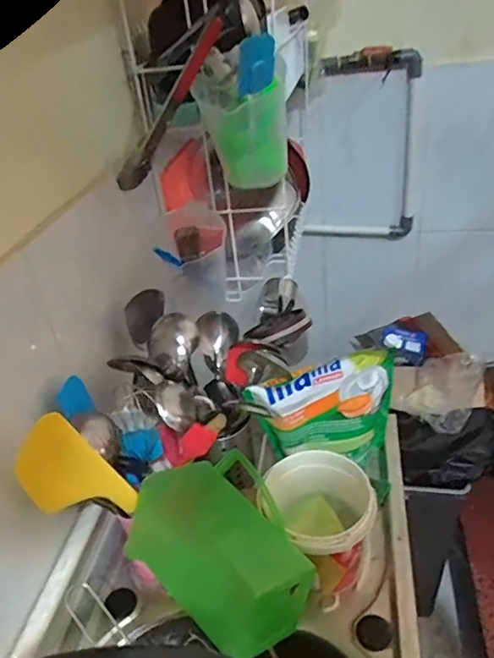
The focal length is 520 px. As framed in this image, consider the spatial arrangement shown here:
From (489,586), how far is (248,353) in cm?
86.5

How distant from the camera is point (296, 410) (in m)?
0.69

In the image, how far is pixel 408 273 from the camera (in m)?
1.41

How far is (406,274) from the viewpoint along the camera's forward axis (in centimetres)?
141.5

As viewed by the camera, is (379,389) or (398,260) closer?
(379,389)

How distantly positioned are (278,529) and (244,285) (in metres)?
0.49

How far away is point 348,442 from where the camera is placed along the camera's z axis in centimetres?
71.3

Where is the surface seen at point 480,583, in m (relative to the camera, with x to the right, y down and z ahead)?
(0.504, 0.549, 1.134)

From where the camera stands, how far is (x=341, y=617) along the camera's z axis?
0.59 m

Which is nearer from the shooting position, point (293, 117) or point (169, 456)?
point (169, 456)

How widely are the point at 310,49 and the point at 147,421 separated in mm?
870

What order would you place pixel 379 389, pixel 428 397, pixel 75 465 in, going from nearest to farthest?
pixel 75 465
pixel 379 389
pixel 428 397

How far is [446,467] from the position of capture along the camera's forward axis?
100.5 cm

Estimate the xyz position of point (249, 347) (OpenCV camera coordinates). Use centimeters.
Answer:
(0.3, 2.3, 65.5)

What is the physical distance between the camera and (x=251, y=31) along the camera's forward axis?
582mm

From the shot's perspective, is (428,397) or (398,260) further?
(398,260)

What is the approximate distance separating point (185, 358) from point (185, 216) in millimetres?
273

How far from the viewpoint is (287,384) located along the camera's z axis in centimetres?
67.8

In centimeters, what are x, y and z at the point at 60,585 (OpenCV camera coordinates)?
(-19.6, 27.0, 55.2)

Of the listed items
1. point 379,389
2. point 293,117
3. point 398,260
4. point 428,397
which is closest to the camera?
point 379,389

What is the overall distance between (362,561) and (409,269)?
93.3 centimetres

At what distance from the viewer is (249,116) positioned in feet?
2.12

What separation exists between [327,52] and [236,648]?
1076mm
